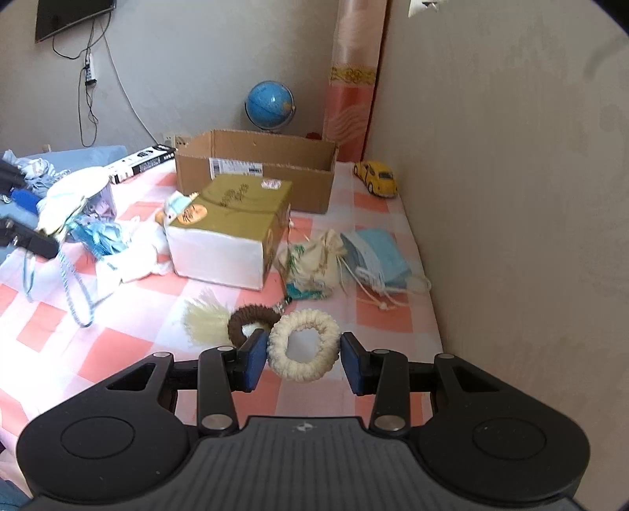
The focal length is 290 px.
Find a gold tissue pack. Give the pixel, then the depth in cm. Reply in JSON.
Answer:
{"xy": [232, 223], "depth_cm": 25.5}

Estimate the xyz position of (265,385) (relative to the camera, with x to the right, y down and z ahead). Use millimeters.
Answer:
(-30, 85, 202)

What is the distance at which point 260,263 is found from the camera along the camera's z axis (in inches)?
10.05

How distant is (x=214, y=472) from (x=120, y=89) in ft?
5.796

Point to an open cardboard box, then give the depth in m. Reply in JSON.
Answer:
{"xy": [255, 164], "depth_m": 0.360}

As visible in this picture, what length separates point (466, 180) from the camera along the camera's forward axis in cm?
25.7

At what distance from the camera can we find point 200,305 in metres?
0.252

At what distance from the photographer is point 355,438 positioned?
0.172 ft

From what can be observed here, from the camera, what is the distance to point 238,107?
121.7 centimetres

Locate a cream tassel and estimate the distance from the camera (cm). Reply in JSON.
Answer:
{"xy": [204, 319], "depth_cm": 23.9}

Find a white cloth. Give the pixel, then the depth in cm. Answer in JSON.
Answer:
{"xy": [133, 263], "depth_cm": 25.2}

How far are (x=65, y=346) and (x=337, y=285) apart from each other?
267 millimetres

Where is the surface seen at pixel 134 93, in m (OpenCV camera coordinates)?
(-0.909, -0.934, 1.139)

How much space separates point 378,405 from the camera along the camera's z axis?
6.4cm

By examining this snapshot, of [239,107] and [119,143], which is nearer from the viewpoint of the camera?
[239,107]

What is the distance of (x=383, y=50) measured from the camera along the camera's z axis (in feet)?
2.309

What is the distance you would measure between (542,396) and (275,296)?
23.7 cm

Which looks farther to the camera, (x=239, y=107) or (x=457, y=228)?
(x=239, y=107)

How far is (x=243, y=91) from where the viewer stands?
1.167 m

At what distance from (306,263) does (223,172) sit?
0.644 ft

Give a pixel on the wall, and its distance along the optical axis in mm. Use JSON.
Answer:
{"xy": [511, 196], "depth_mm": 181}

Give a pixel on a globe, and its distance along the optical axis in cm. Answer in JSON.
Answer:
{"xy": [269, 103], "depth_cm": 102.8}

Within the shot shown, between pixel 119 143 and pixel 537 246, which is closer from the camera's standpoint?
pixel 537 246
